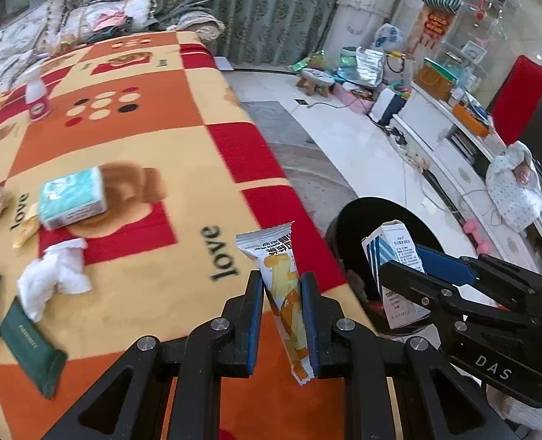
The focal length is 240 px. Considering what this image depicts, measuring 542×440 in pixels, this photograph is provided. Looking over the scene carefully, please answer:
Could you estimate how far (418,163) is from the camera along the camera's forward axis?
4.448 ft

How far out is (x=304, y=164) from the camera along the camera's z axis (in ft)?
3.556

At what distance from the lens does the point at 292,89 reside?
163.9 centimetres

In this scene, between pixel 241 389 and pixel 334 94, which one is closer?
pixel 241 389

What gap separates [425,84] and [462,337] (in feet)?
5.436

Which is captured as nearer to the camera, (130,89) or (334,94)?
(130,89)

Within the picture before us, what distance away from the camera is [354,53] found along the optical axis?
4.965 ft

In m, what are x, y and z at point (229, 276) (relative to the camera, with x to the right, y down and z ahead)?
(-0.035, 0.048, 0.199)

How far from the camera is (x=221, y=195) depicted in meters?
0.249

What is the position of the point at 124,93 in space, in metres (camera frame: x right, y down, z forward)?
(-0.272, -0.232, 0.341)

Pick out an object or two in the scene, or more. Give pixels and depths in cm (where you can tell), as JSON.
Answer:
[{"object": "dark green packet", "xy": [32, 341]}, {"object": "snack wrapper", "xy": [281, 279], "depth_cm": 10.4}, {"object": "teal tissue pack", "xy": [72, 198]}, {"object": "blanket", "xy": [127, 142], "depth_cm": 26.8}, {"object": "pink label", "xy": [37, 98]}, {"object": "round black bin", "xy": [351, 216], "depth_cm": 30.7}]

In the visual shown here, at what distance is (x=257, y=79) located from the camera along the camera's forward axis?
1623 mm

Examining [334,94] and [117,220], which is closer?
[117,220]

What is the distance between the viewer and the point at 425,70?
3.658 feet

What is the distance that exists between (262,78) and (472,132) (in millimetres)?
1533

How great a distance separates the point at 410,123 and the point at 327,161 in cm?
82.9

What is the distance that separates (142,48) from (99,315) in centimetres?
73.5

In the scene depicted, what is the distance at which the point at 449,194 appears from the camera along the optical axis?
1223 millimetres
